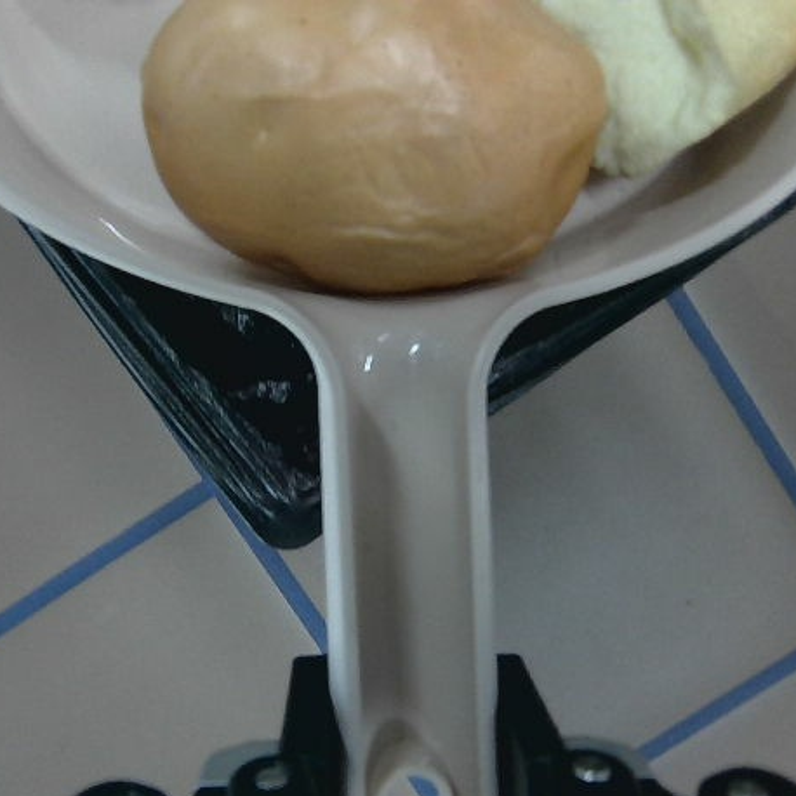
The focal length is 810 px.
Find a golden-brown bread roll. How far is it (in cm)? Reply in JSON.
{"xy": [364, 146], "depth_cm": 17.0}
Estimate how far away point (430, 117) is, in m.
0.17
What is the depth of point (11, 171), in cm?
16.7
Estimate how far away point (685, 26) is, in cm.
18.6
